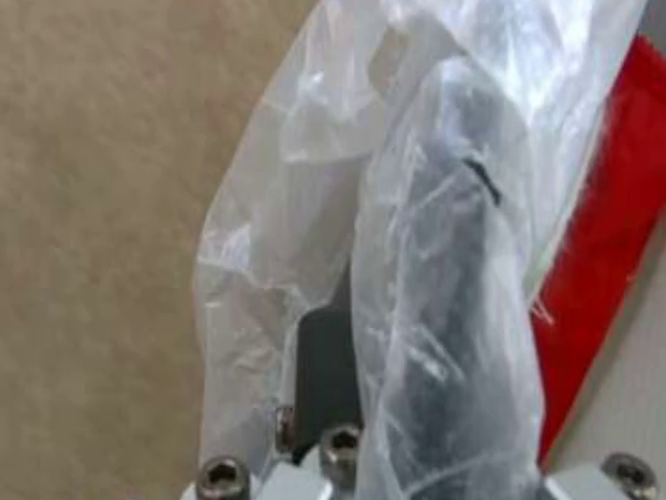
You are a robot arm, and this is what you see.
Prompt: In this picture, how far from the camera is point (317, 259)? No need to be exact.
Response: 143 mm

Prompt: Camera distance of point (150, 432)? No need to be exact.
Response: 358 mm

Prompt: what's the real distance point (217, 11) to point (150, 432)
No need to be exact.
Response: 257 mm

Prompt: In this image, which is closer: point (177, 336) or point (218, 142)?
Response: Point (177, 336)

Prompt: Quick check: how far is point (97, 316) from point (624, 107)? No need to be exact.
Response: 308 mm

